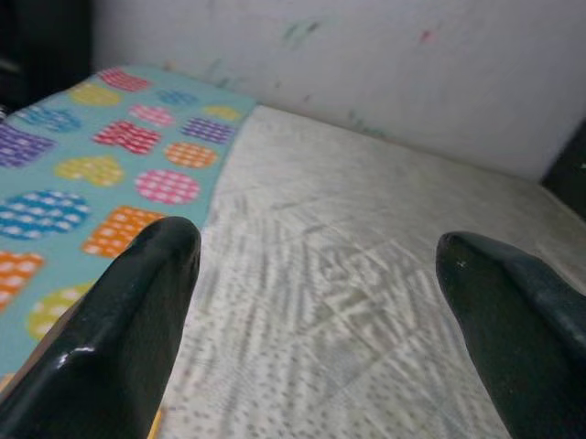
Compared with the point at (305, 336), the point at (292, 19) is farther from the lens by 68.8 cm.
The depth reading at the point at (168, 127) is 95.0 cm.
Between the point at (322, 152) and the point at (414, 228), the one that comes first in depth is the point at (414, 228).
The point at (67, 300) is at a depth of 47.2 cm.
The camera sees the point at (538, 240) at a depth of 104.1 cm.
